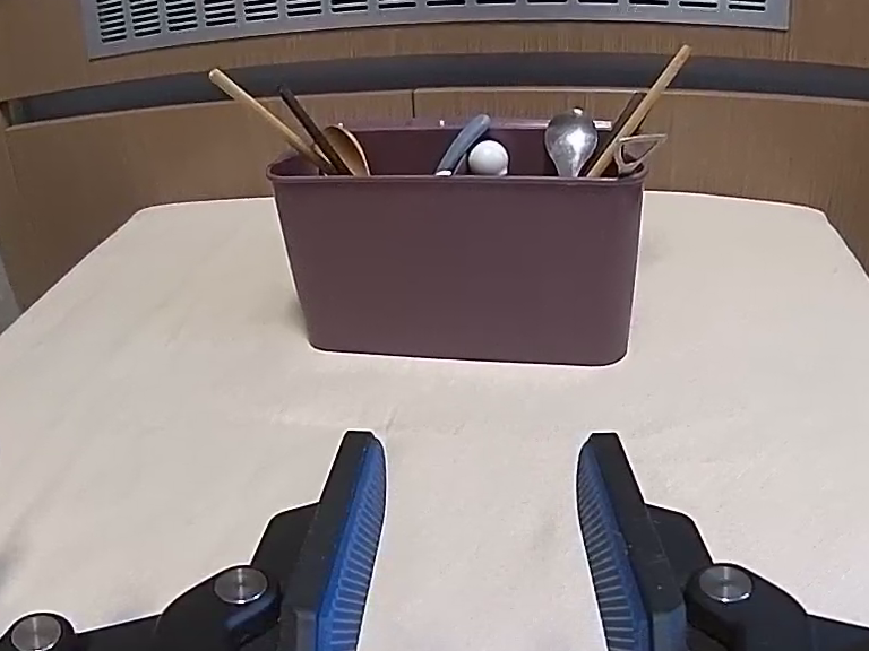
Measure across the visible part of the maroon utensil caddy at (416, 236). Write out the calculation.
Physical size: about 17.8 cm
Edge pixels: (283, 231), (637, 246)
Apparent size = sqrt((637 - 283)^2 + (246 - 231)^2) = 354 px
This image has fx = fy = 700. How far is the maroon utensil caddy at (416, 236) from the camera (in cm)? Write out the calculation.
Distance = focal length * physical size / apparent size = 700 * 17.8 / 354 = 35.2 cm
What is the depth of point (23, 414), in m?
0.331
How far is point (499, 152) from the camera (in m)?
0.373
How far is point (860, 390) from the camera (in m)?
0.320
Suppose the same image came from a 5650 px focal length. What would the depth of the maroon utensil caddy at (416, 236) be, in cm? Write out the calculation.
Distance = focal length * physical size / apparent size = 5650 * 17.8 / 354 = 284.1 cm
